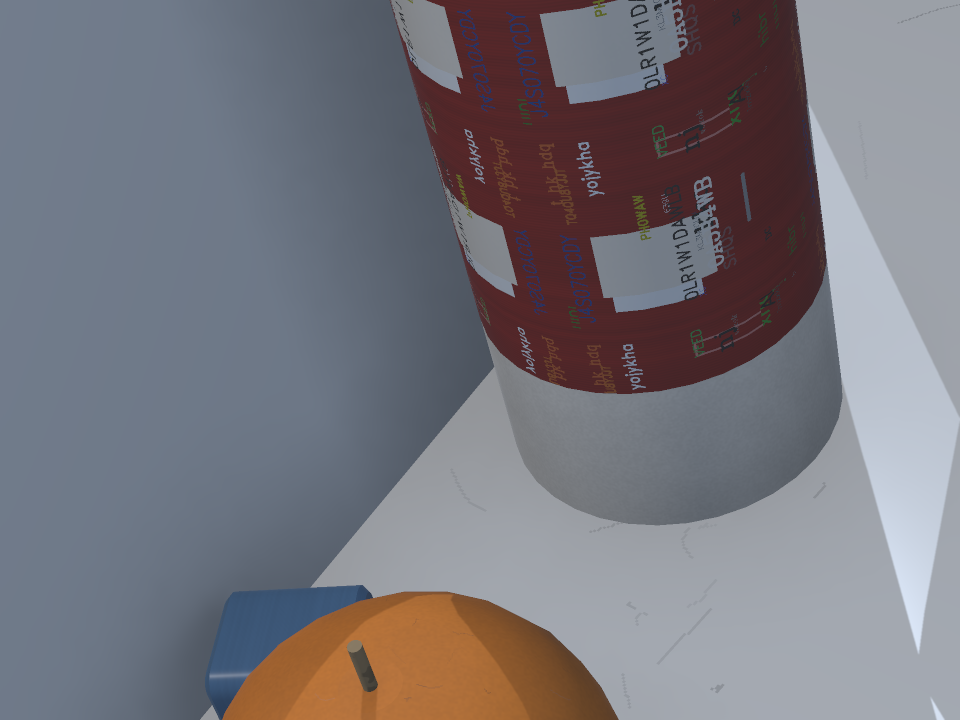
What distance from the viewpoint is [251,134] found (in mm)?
374

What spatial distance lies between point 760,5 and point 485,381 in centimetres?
14.4

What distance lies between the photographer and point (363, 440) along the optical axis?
1.412 feet

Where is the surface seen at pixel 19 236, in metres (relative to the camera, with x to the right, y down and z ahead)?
(-0.079, -0.021, 0.331)

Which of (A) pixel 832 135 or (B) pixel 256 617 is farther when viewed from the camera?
(A) pixel 832 135

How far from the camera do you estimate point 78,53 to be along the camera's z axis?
1.089 feet

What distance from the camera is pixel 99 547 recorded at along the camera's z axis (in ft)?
1.205

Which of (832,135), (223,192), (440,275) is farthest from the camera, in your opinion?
(832,135)

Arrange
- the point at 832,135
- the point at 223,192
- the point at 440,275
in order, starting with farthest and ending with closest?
the point at 832,135
the point at 440,275
the point at 223,192

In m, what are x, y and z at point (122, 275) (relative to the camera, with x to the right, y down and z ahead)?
(-0.066, -0.015, 0.354)

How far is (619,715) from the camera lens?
15.12 inches

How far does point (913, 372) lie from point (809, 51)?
0.438ft

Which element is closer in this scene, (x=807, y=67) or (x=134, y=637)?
(x=134, y=637)

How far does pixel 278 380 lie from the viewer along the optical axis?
1.312ft

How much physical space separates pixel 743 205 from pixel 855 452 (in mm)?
80

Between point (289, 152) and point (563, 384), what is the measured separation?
73 mm

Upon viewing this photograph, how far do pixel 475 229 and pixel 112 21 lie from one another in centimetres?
8.5

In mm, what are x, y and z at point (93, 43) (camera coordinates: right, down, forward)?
(-67, -55, 334)

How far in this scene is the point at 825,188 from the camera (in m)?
0.491

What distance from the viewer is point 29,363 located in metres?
0.341

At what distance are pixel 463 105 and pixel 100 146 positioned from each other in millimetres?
66

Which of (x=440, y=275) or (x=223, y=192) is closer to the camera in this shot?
(x=223, y=192)

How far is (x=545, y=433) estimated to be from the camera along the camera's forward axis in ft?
1.363
